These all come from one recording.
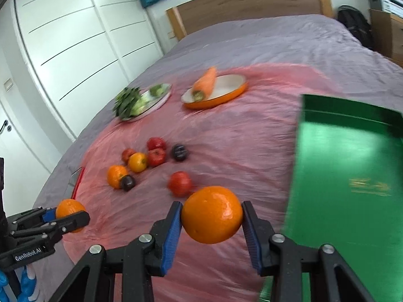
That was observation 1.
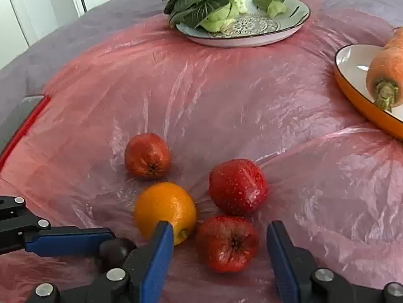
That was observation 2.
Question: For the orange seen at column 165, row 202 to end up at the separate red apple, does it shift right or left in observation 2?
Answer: Right.

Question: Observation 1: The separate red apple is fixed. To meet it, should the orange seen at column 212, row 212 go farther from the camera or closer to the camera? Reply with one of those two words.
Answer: Farther.

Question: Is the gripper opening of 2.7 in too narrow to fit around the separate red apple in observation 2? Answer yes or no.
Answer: No.

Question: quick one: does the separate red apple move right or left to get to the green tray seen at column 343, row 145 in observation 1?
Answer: Right.

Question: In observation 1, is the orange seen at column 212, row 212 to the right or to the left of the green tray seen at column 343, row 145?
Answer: Left.

